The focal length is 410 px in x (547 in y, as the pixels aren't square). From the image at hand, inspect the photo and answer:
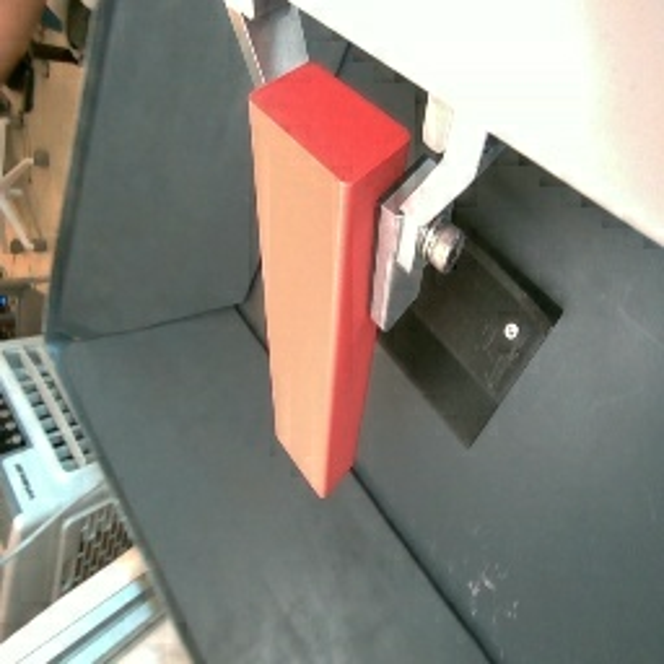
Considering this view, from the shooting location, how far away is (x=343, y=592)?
396 millimetres

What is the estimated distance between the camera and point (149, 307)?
50.7cm

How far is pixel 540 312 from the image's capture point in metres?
0.269

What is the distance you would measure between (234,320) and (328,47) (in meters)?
0.262

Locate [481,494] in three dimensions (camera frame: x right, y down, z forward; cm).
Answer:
(14.3, 11.1, 36.8)

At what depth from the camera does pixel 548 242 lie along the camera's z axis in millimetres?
319

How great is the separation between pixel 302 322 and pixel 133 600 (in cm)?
42.0

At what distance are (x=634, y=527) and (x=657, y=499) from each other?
0.024m

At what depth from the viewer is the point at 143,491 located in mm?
443

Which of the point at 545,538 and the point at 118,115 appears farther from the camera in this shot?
the point at 118,115

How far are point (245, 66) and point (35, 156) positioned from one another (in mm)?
2659

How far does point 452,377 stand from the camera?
1.165ft

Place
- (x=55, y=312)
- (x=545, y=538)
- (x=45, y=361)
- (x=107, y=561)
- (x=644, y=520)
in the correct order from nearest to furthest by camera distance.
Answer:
(x=644, y=520), (x=545, y=538), (x=55, y=312), (x=107, y=561), (x=45, y=361)

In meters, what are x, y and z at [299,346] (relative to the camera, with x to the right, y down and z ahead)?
(-0.010, 0.004, 0.161)

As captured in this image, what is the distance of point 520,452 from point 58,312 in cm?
53.2

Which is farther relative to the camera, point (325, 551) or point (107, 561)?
point (107, 561)

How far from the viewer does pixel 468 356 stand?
0.356 m

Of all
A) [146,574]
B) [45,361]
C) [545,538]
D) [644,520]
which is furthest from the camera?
[45,361]

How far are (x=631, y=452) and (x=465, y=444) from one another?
119mm

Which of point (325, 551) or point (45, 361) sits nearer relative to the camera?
point (325, 551)

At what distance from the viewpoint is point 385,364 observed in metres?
0.411

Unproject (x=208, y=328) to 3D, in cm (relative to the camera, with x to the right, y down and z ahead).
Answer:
(-14.8, -0.4, 51.6)

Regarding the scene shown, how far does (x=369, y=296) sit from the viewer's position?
0.137 m
